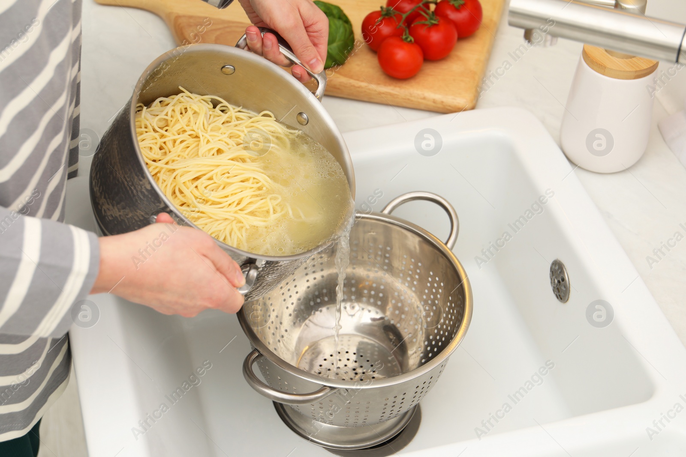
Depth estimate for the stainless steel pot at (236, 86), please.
Roughly 86.2 cm
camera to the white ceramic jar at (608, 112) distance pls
Roughly 91.7 cm
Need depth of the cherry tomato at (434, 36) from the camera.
Roughly 104.2 cm
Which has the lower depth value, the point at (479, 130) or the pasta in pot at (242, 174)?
The pasta in pot at (242, 174)
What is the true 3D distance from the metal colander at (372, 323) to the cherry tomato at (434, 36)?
Roughly 34.2 cm
